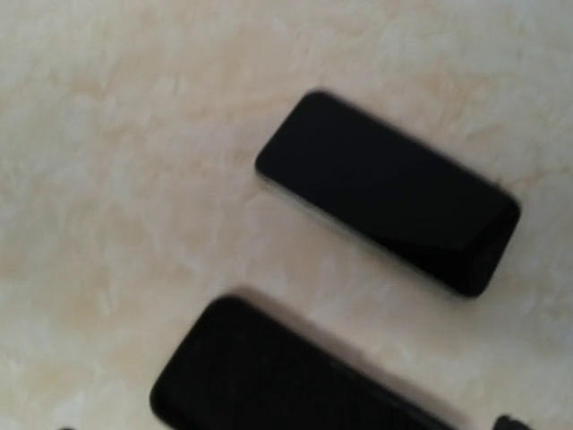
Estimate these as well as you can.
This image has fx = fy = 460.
Question: What's the biggest dimension of the phone at (406,197)? Reply in plain English.
Answer: Estimated 0.144 m.

